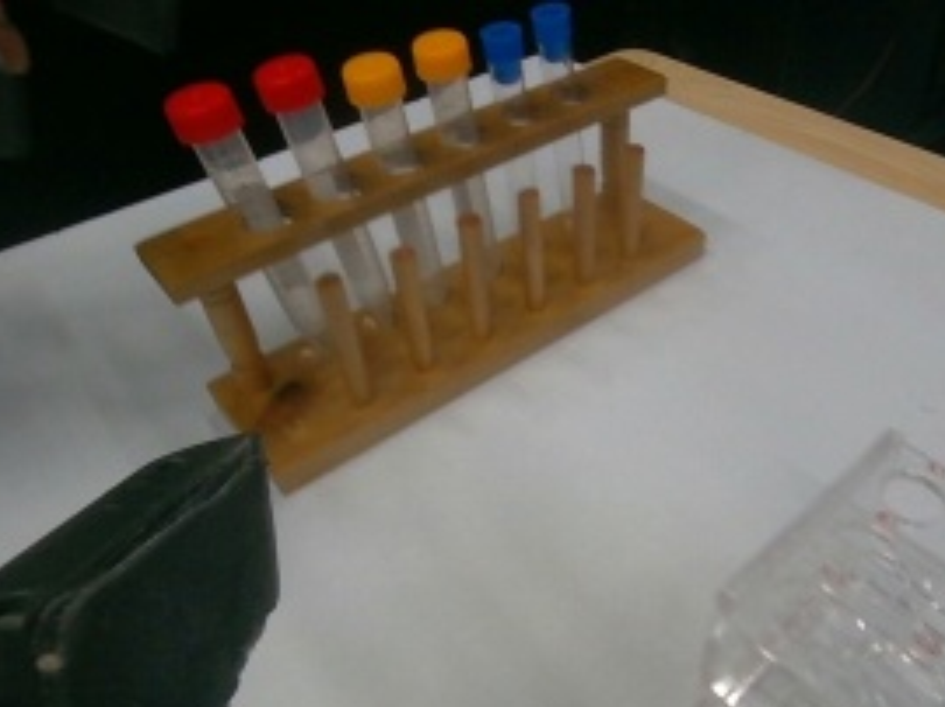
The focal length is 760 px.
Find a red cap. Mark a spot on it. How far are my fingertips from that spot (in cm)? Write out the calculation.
Where the fingertips would meet: pixel (626, 463), depth ≈ 11.2 cm
Red cap: pixel (204, 113), depth ≈ 24.0 cm
Forward = object depth - fingertip depth = 24.0 - 11.2 = 12.8 cm
Right of the fingertips ≈ -12.3 cm
Down from the fingertips ≈ -10.3 cm
Total distance = sqrt(forward^2 + right^2 + down^2) = sqrt(12.8^2 + (-12.3)^2 + (-10.3)^2) = 20.5 cm
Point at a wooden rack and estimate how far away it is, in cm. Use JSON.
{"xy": [327, 397], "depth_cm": 31.2}
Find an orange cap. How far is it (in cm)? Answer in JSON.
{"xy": [369, 71], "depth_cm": 27.0}
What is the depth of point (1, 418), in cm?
33.3
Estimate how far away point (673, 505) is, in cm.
28.7
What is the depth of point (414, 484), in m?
0.299
